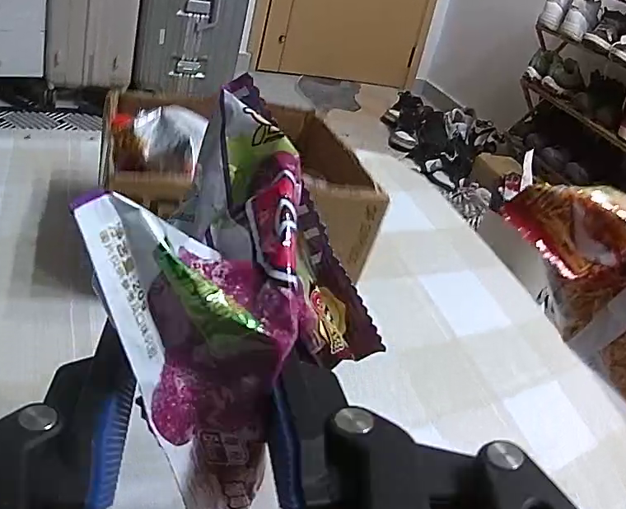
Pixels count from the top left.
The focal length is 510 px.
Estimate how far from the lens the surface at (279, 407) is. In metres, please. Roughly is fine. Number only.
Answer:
0.09
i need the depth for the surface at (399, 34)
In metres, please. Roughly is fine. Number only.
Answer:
2.93
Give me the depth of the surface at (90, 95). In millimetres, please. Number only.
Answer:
1844
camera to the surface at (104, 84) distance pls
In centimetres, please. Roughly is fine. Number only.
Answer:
183
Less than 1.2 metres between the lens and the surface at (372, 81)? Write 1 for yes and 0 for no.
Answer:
0
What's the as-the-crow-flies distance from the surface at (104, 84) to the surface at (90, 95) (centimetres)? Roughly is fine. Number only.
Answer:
8
